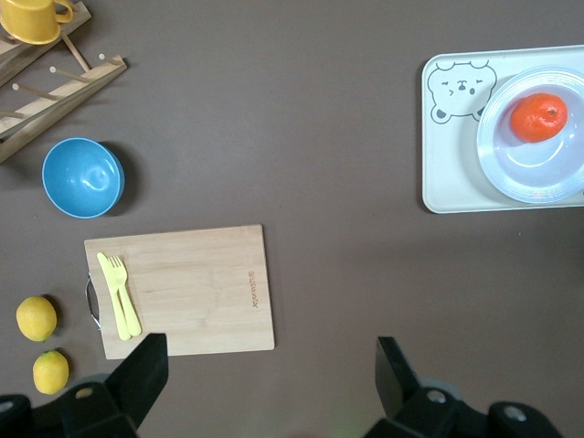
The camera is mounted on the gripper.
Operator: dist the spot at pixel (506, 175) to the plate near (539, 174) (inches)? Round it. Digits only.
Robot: 2
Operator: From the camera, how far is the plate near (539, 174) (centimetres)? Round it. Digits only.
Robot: 61
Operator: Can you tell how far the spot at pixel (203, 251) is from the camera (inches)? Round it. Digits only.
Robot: 25
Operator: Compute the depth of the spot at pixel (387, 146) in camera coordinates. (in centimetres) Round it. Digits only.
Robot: 62
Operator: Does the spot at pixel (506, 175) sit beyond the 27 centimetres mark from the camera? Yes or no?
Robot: yes
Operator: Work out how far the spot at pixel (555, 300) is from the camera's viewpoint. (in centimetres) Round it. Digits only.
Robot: 64
